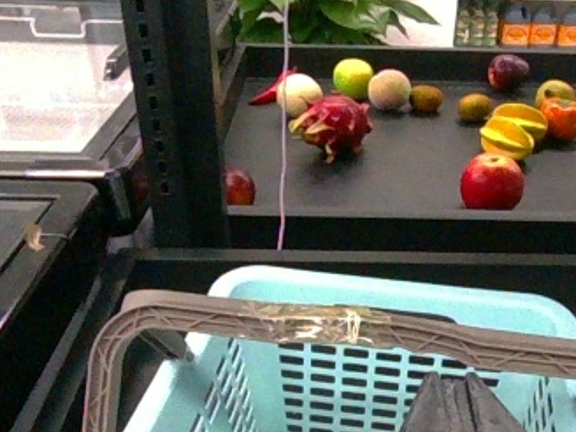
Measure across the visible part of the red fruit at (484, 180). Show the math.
Real size ≈ 9.2 cm
Edges: (460, 180), (522, 180)
Size in the image = 522 − 460 = 62 px
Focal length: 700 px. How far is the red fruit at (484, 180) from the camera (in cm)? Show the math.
Distance = focal length × real size ÷ size in the image = 700 × 9.2 ÷ 62 = 103.9 cm
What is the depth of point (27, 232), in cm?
68.3
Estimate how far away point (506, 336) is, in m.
0.334
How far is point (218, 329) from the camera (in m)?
0.344
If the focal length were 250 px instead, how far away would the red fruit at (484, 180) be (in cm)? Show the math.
Distance = focal length × real size ÷ size in the image = 250 × 9.2 ÷ 62 = 37.1 cm
